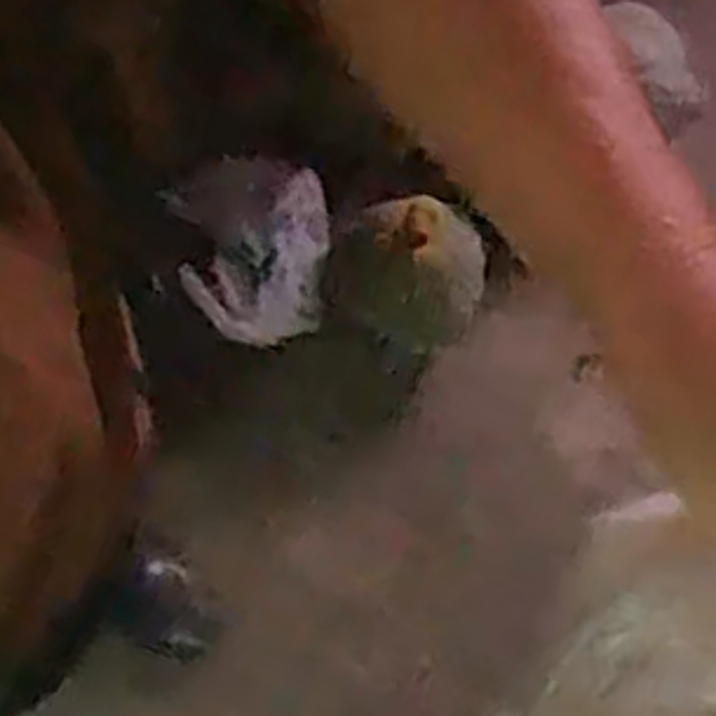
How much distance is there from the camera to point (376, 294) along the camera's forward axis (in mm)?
1375

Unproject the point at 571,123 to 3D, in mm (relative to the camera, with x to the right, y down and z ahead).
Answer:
(60, -66, 371)

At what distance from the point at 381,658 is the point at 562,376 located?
0.33 meters

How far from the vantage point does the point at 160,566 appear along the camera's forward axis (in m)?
1.35

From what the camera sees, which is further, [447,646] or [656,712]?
[447,646]

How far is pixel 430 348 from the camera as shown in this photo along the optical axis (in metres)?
1.36

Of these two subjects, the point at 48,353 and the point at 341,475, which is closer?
the point at 48,353

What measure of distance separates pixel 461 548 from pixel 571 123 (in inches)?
39.40

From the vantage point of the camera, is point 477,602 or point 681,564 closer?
point 681,564

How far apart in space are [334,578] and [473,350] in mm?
273

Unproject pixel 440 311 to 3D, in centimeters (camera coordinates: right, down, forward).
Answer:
(8.4, -4.8, 135.6)

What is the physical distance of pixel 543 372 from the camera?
4.337 ft

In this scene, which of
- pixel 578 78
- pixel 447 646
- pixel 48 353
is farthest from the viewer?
pixel 447 646

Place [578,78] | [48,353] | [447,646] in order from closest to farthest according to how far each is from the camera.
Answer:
[48,353] → [578,78] → [447,646]

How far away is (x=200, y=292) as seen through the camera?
1.40 m

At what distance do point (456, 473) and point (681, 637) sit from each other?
1020 millimetres

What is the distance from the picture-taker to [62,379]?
333mm

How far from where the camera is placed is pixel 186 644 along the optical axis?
1344 millimetres

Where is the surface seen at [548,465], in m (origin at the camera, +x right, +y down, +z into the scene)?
(0.188, 0.107, 1.319)

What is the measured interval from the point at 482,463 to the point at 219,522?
0.28 metres

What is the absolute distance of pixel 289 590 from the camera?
1356 mm

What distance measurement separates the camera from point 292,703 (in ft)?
4.35

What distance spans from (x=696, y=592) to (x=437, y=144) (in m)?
0.15
